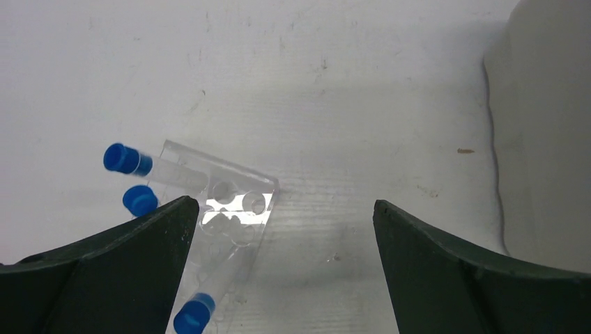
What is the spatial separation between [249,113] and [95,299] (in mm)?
172

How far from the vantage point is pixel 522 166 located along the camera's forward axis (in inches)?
7.34

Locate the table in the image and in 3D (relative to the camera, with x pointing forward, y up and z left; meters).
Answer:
(348, 83), at (0.235, 0.068, -0.043)

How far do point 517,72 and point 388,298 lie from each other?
0.552 feet

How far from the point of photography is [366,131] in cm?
22.6

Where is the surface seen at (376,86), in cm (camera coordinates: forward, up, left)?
(23.4, 6.6, -6.4)

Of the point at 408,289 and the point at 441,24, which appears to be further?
the point at 441,24

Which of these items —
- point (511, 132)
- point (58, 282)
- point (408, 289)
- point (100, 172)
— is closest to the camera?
point (58, 282)

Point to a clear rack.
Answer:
(224, 202)

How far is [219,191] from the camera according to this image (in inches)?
8.50

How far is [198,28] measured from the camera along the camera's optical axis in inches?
9.62

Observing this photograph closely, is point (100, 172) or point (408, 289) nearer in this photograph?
point (408, 289)

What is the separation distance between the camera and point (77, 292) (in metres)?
0.069

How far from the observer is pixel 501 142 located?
0.692 ft

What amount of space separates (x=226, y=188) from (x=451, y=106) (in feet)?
0.595

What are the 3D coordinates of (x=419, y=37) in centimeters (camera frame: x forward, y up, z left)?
(24.4, 10.8, -10.3)

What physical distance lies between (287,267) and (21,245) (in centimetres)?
18.6

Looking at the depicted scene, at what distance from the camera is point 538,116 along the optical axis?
0.561 feet

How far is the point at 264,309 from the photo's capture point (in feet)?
0.652
